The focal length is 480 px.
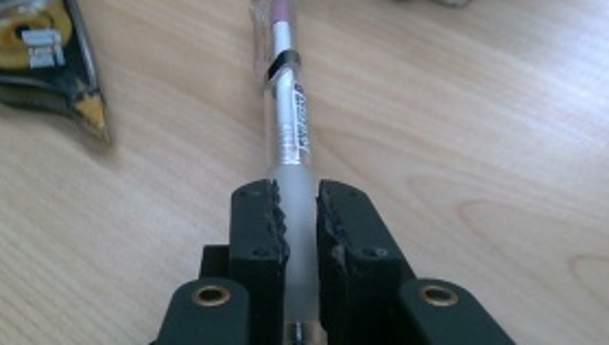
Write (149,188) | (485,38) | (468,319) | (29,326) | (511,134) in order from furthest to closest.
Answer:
(485,38) → (511,134) → (149,188) → (29,326) → (468,319)

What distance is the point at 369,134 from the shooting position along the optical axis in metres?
0.149

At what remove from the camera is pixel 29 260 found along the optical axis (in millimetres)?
115

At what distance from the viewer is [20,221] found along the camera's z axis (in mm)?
121

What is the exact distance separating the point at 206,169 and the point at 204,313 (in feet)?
0.253

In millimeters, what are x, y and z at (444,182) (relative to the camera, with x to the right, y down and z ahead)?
(39, 3, 140)

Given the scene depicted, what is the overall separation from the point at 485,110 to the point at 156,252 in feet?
0.365

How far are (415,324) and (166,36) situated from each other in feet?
0.469

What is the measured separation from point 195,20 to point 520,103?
11.7cm

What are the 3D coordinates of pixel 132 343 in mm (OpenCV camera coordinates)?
(-40, 40, 105)

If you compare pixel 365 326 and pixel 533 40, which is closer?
pixel 365 326

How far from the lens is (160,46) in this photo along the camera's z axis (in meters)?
0.167

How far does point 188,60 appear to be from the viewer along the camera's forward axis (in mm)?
164

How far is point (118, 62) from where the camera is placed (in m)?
0.161

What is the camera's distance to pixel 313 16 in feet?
0.598

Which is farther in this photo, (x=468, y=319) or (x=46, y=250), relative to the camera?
(x=46, y=250)

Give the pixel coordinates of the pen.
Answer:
(287, 116)

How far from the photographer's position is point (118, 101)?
0.150m
